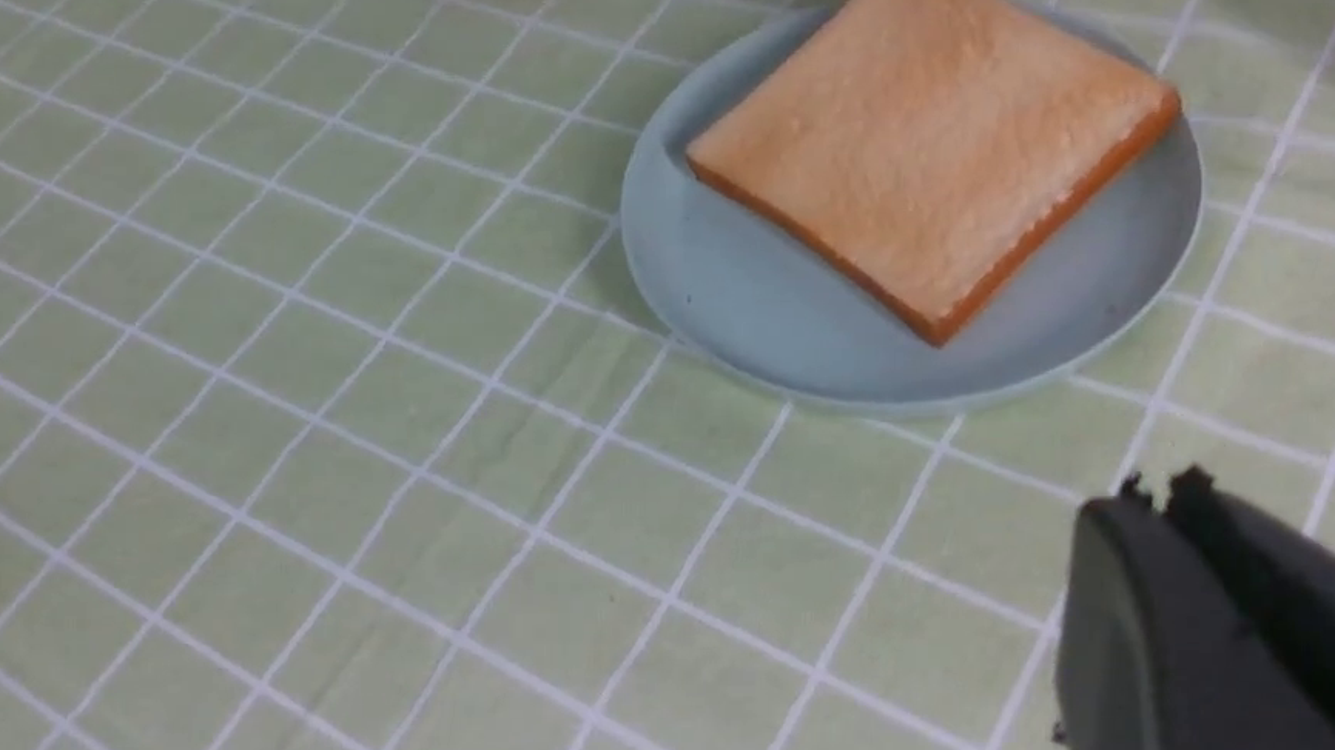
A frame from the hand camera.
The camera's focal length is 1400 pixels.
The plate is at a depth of 0.463 metres.
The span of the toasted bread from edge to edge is 0.110 metres.
